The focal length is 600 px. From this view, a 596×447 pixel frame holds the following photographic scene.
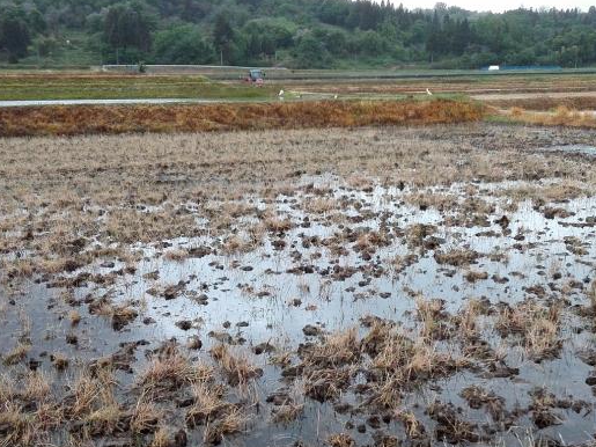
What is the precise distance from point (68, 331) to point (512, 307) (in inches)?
235

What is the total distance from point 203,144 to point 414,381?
22.2 metres

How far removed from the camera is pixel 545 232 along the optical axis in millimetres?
11997

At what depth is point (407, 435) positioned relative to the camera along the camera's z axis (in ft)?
17.7

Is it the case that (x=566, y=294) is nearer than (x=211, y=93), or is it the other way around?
(x=566, y=294)

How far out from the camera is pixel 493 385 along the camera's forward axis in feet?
20.4

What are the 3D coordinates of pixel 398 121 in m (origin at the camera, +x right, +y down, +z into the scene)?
(6.17, -6.26, 36.36)

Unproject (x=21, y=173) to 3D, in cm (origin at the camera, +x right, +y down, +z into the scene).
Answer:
(-912, -165, 2016)

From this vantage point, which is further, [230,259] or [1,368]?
[230,259]

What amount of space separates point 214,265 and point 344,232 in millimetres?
3132

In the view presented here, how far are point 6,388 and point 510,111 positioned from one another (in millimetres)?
38338

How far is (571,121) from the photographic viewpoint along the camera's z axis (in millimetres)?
33816

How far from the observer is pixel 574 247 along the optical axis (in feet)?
35.7

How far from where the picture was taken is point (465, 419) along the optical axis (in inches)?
219

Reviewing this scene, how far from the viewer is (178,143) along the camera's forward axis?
90.5 feet

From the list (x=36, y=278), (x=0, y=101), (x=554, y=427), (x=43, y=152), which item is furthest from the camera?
(x=0, y=101)

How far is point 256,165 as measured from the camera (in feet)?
71.0

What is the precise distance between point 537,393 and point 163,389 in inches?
153

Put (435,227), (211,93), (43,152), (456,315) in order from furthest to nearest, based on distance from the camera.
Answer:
(211,93) → (43,152) → (435,227) → (456,315)

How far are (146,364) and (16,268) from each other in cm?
462

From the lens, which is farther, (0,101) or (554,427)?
(0,101)

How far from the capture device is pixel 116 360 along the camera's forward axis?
22.8 ft

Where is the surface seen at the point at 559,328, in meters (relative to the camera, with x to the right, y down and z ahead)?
(3.36, 1.34, 7.48)
